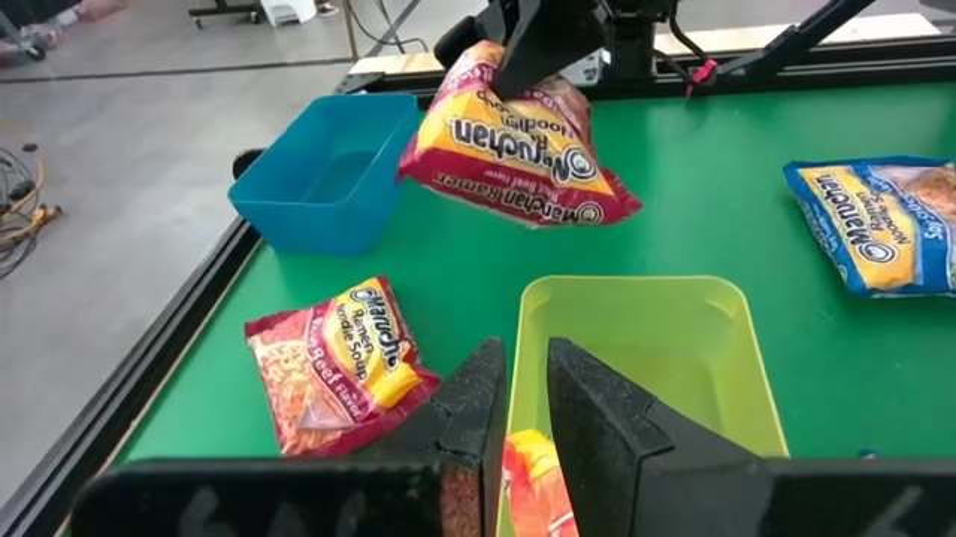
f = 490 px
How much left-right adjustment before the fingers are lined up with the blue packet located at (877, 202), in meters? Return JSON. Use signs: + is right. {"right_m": 0.278}
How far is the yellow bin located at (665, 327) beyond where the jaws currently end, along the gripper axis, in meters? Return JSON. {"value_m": 0.184}
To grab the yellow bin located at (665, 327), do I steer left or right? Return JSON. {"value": "right"}
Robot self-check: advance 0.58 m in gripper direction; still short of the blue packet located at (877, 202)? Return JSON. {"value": false}
